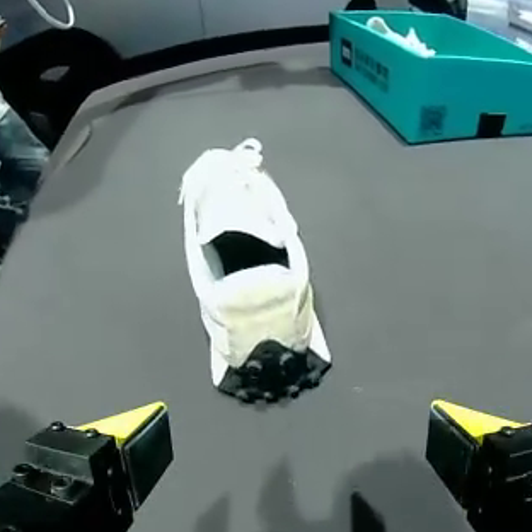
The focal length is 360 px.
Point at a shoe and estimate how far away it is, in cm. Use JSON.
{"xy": [251, 273], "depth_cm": 19.4}
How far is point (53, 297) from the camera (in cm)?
34.6
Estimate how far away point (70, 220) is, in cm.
43.2
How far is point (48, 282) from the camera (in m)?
0.36
